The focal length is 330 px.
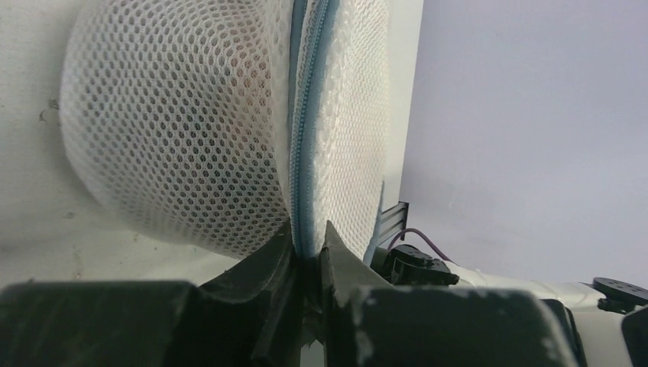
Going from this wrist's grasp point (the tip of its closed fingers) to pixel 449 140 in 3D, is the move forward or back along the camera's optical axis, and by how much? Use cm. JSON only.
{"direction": "forward", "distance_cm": 56.1}

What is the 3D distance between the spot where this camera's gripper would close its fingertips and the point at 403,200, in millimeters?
659

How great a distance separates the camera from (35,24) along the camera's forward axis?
0.148 meters

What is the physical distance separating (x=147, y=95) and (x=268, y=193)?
6.5cm

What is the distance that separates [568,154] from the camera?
23.93 inches

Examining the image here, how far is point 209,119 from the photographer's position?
13.8cm

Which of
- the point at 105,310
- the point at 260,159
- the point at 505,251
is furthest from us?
the point at 505,251

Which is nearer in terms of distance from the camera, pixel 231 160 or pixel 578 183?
pixel 231 160

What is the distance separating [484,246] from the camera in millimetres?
704

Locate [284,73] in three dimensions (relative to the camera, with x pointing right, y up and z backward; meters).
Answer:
(-0.012, 0.036, -0.103)

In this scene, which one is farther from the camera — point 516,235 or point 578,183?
point 516,235

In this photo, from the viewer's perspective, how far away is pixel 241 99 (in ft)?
0.427

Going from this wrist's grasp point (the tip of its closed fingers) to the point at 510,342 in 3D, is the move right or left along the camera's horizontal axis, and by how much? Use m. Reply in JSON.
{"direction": "right", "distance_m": 0.022}

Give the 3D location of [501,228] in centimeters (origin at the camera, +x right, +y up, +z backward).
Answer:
(37.3, -8.6, -68.2)

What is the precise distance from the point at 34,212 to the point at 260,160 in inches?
4.74

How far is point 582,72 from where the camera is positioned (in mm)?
583

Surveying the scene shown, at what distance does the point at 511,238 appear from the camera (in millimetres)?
675

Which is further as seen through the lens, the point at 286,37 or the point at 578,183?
the point at 578,183

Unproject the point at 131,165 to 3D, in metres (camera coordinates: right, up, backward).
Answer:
(-0.086, 0.010, -0.149)

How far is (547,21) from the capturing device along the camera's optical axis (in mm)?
599

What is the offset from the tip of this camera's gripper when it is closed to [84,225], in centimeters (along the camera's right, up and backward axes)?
(-12.6, -0.4, -3.1)

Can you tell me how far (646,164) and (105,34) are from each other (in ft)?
2.521

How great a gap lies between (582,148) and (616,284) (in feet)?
0.914

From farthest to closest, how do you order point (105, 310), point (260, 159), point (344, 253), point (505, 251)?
point (505, 251)
point (260, 159)
point (344, 253)
point (105, 310)

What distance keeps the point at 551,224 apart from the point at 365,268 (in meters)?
0.701

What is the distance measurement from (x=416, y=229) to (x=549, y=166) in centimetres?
29.6

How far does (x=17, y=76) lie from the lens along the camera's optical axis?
0.146 m
